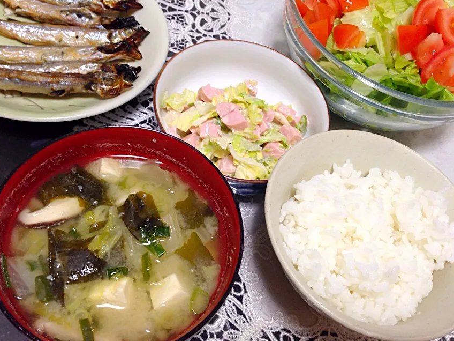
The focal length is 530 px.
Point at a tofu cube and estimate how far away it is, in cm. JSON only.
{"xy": [112, 292], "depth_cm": 26.1}
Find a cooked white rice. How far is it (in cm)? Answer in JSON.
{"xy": [368, 241], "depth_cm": 28.1}
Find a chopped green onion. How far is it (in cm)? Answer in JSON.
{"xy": [5, 271], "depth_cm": 25.4}
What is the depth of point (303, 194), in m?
0.291
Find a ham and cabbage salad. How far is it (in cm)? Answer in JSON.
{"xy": [234, 127], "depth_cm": 33.7}
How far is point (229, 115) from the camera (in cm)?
33.6
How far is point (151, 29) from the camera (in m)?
0.376
